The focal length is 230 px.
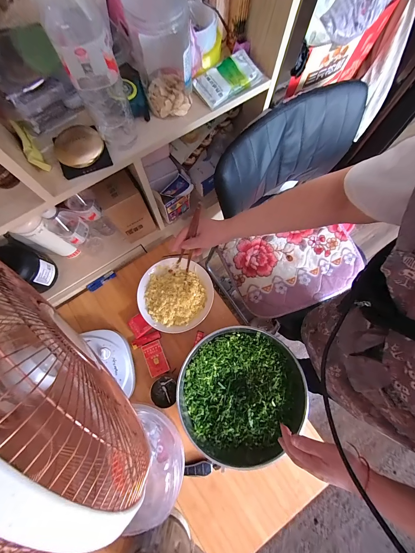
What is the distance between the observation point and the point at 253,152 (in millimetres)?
531

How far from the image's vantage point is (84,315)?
0.660 meters

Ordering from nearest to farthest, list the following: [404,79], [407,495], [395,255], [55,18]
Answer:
1. [395,255]
2. [55,18]
3. [407,495]
4. [404,79]

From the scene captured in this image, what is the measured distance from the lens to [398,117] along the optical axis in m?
0.814

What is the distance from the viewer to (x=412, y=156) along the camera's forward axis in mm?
216

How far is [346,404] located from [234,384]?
0.945ft

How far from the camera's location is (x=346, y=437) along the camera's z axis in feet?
3.863

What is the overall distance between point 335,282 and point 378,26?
0.687m

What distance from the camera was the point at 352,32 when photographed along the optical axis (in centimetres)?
46.9

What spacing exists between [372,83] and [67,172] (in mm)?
856

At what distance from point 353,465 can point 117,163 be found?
24.04 inches

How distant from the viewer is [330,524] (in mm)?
1071

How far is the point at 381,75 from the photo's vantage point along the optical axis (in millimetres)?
638

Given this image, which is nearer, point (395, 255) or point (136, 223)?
point (395, 255)

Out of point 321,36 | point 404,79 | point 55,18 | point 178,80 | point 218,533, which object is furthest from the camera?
point 404,79

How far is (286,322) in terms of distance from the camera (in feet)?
2.636

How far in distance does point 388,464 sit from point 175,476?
1255 millimetres

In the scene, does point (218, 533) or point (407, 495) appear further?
point (218, 533)

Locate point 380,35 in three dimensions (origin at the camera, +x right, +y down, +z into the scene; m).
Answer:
(0.444, -0.620, 0.580)

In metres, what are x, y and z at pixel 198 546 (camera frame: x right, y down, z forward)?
(-0.021, 0.637, 0.531)

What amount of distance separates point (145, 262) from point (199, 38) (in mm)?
506

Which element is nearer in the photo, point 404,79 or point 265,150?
point 265,150

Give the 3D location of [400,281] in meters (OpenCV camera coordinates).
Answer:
(0.212, 0.006, 0.248)
